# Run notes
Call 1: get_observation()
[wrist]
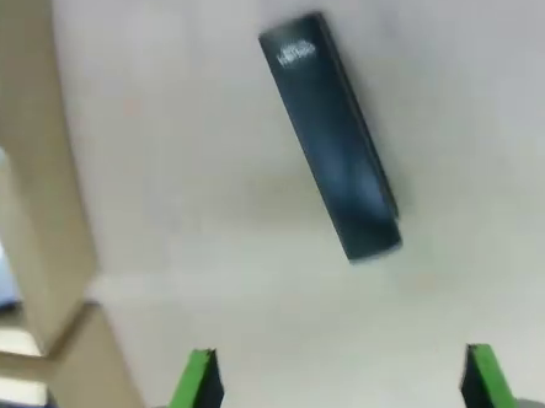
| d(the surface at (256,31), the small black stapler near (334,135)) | 7.5 centimetres |
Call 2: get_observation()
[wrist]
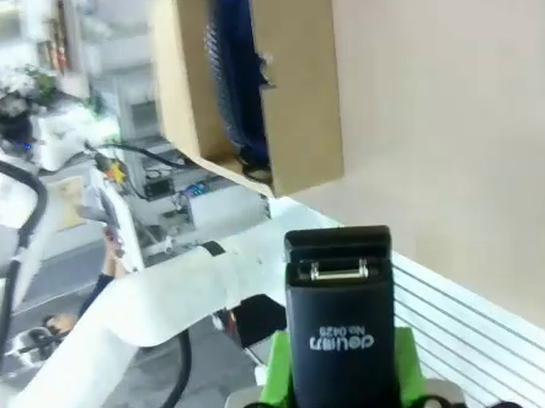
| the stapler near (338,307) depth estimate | 11.3 centimetres |
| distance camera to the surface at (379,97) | 38.0 centimetres |
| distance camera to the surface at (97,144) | 202.1 centimetres |
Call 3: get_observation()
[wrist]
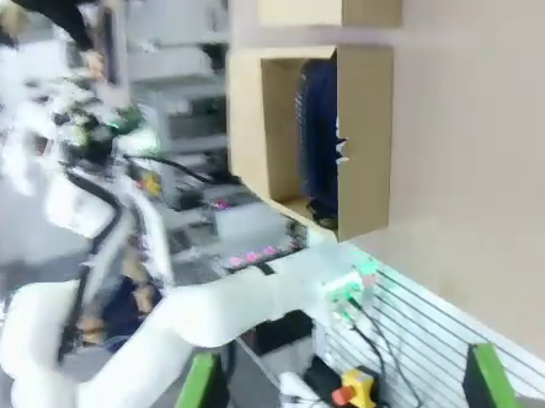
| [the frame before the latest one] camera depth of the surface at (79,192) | 294.4 centimetres |
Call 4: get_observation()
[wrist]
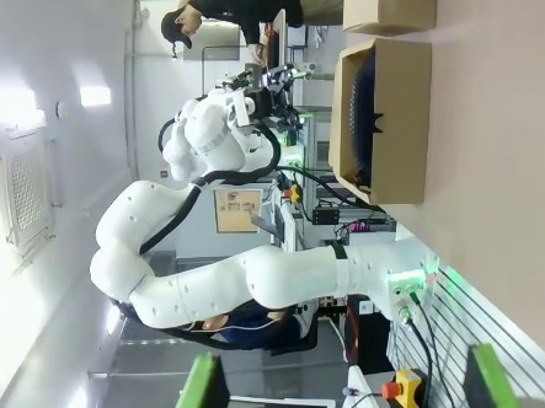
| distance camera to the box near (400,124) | 60.4 centimetres |
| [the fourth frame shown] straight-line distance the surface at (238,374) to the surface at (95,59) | 353.9 centimetres |
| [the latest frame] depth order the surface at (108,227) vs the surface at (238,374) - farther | the surface at (238,374) |
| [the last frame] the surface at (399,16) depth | 55.5 centimetres |
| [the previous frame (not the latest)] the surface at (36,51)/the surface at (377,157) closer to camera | the surface at (377,157) |
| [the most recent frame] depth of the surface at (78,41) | 379.9 centimetres |
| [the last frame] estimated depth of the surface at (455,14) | 50.9 centimetres |
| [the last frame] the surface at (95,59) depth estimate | 434.6 centimetres |
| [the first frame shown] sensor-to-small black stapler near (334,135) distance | 18.9 centimetres |
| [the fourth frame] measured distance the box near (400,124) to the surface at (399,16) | 15.5 centimetres |
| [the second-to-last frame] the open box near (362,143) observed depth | 52.3 centimetres |
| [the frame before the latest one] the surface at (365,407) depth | 88.9 centimetres |
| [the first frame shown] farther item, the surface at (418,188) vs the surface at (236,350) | the surface at (236,350) |
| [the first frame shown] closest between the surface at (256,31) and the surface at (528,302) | the surface at (256,31) |
